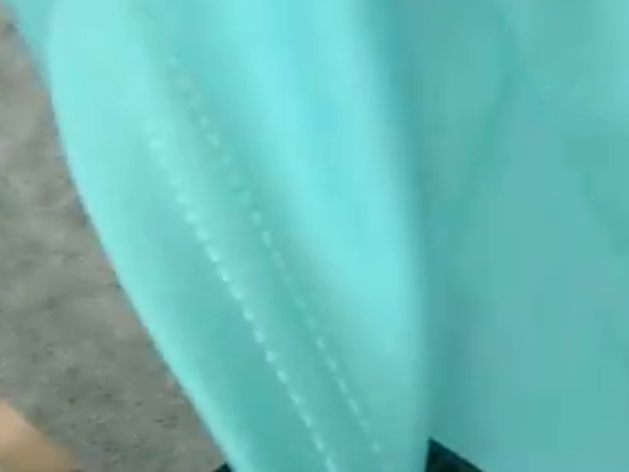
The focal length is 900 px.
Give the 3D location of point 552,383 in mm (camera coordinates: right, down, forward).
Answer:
(50, 31, 185)

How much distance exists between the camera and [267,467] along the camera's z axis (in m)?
0.10

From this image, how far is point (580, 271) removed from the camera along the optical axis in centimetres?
18.0

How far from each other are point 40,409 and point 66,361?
0.058ft

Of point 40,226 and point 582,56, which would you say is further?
point 40,226

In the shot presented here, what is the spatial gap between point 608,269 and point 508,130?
0.119ft

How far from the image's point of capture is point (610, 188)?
17.4 cm

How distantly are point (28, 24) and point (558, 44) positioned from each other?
0.10 meters

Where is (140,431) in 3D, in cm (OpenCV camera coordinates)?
(-4.4, 5.0, 23.3)

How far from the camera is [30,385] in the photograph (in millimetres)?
232

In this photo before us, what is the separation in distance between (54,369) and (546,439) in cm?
12.1

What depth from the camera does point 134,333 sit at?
22.0cm

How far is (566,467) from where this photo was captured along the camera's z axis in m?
0.19

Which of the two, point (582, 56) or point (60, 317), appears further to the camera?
point (60, 317)

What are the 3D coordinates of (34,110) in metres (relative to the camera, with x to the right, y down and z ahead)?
(-0.058, -0.026, 0.198)

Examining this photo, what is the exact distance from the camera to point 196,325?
4.19 inches

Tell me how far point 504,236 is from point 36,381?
125 millimetres

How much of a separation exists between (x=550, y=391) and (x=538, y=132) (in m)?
0.06

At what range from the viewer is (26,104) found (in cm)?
19.8

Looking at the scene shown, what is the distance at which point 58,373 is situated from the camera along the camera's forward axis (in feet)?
0.75
